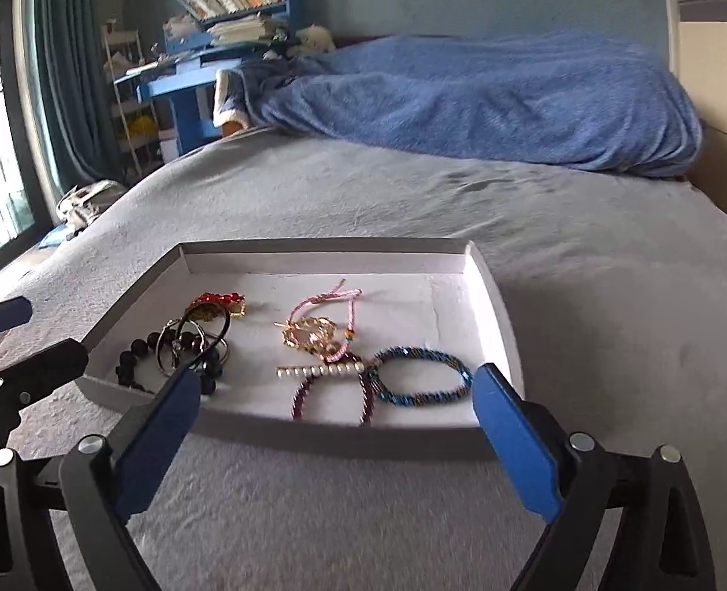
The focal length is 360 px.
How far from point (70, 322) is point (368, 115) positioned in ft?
2.688

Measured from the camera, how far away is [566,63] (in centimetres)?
69.3

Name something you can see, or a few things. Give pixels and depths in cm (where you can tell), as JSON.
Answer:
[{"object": "blue bead bracelet", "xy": [418, 352]}, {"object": "pearl bar", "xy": [320, 370], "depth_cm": 22.7}, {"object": "pink cord bracelet", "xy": [332, 295]}, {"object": "purple bracelet", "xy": [300, 398]}]

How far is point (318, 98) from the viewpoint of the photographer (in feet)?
2.827

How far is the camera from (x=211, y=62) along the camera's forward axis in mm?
1149

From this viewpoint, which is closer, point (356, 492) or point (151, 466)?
point (151, 466)

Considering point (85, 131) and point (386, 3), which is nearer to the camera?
point (386, 3)

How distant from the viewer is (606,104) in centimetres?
61.2

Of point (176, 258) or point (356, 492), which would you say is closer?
point (356, 492)

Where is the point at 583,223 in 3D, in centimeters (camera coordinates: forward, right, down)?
(43.0, 31.5, -9.6)

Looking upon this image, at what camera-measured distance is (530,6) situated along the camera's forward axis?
1075mm

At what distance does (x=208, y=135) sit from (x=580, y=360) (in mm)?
2028

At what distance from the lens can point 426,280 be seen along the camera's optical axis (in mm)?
316

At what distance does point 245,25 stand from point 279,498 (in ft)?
4.459

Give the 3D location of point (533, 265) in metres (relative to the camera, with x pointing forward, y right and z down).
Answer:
(0.347, 0.181, -0.030)

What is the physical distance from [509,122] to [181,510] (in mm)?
904

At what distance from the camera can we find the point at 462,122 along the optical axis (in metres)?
0.766

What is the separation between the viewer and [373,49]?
0.989 metres
